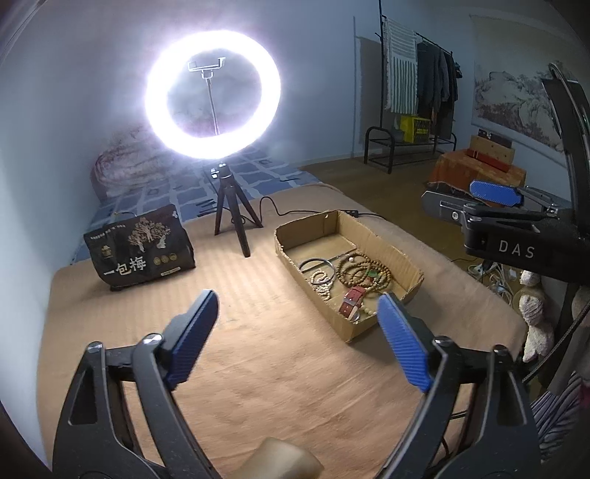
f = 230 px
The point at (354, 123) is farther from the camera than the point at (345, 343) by 175.2 centimetres.
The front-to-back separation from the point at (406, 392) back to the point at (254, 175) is 72.6 centimetres.
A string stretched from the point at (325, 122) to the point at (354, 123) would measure 36.1 centimetres.
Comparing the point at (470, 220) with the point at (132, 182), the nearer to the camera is the point at (470, 220).
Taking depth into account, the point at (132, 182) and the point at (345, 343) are 117.9 centimetres apart.
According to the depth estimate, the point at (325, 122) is 191.5 centimetres from the camera.
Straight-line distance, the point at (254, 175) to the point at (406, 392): 92.3 centimetres.
